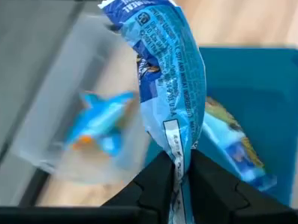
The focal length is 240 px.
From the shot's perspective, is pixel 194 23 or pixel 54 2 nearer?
pixel 194 23

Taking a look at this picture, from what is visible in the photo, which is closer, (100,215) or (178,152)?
(100,215)

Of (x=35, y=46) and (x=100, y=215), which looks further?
(x=35, y=46)

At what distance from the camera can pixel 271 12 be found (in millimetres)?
306

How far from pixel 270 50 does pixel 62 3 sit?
7.600 ft

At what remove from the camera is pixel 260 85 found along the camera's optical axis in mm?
267

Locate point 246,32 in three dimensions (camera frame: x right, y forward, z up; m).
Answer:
(0.126, 0.309, 0.102)

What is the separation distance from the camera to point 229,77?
10.78 inches

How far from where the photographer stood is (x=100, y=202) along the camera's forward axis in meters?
0.31

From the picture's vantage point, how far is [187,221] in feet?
0.31

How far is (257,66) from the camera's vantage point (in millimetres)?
241

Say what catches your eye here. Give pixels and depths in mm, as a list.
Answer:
- blue bar (168, 87): 92 mm

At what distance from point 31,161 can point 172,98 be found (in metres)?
0.24

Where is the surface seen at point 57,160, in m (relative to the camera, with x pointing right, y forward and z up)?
(-0.115, 0.310, -0.061)

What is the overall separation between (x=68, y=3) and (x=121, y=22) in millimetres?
2330

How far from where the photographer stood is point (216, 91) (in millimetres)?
295

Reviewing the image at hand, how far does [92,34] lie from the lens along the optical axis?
35.1 cm

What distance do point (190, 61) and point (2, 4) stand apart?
3.21 metres
